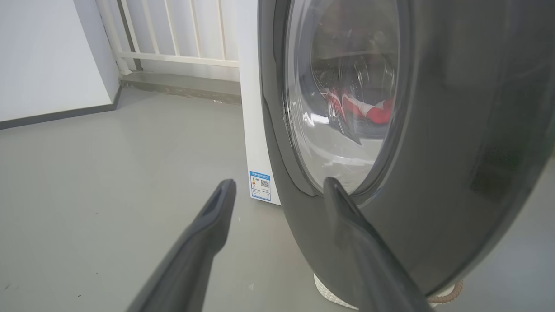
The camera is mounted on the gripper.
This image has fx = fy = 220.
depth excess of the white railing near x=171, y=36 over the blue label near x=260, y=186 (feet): 2
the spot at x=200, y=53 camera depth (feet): 4
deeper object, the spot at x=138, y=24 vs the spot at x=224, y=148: spot at x=138, y=24
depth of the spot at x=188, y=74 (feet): 5
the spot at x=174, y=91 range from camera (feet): 5
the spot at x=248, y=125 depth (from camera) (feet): 2
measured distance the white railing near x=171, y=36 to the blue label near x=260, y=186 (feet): 4
